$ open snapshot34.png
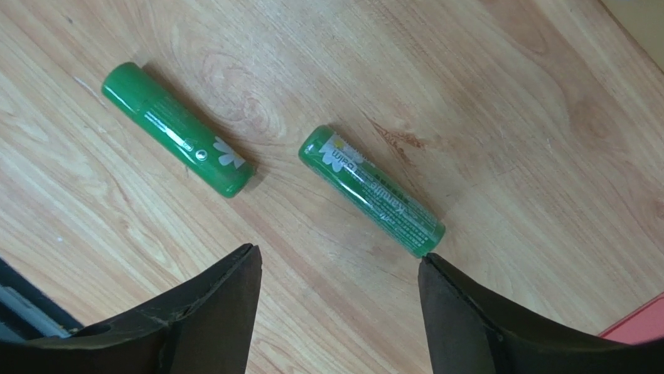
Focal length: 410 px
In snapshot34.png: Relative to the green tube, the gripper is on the right.
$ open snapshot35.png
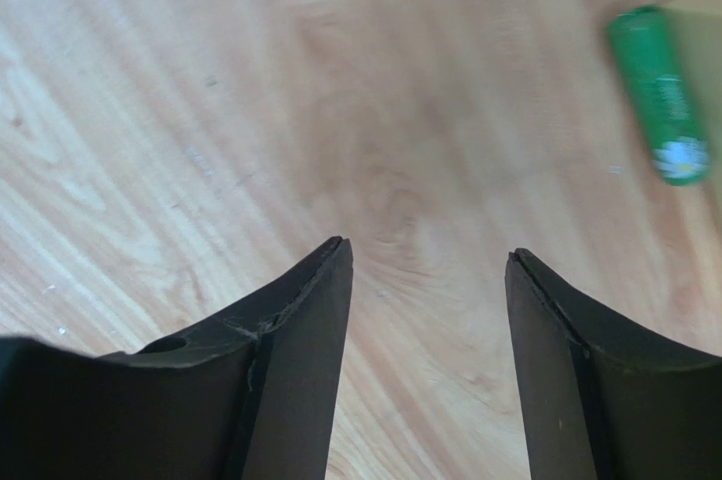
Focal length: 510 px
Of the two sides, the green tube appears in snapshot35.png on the right.
